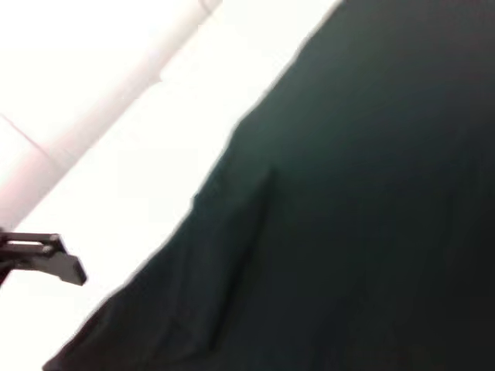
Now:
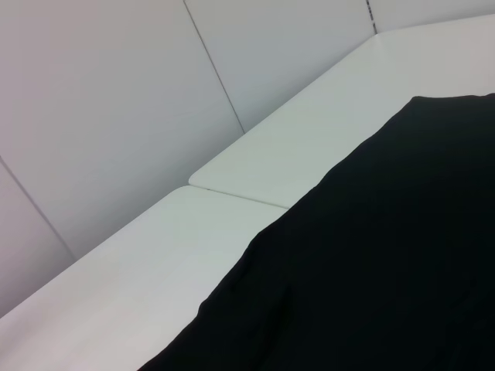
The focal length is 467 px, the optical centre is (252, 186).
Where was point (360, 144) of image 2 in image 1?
[333, 12]
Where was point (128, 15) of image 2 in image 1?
out of view
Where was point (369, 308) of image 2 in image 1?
[349, 173]
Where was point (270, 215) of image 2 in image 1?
[248, 100]
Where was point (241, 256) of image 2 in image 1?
[224, 144]
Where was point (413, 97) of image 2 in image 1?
out of view
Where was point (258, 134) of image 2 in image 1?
[228, 18]
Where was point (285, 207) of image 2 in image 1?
[262, 90]
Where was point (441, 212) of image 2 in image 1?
[415, 69]
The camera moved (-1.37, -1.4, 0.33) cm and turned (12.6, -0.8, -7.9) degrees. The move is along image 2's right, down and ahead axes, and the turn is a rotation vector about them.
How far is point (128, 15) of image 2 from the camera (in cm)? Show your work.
In image 1: out of view, so can't triangulate
Depth by eye ≈ 76.9 cm
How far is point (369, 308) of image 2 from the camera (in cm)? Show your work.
In image 1: (349, 173)
Lens distortion: small
With the camera's turn undone = (349, 173) rotated by (-12.6, 0.8, 7.9) degrees = (352, 291)
Shift in x = 352 - 369 = -17 px
Pixels from centre = 352 - 252 = 100 px
Depth = (focal length × move right - pixels from centre × move ahead) / shift = (467 × (-1.37) - 100 × 0.33) / (-17) = (-639.79 - 33) / (-17) = -672.79 / (-17) = 39.6 cm
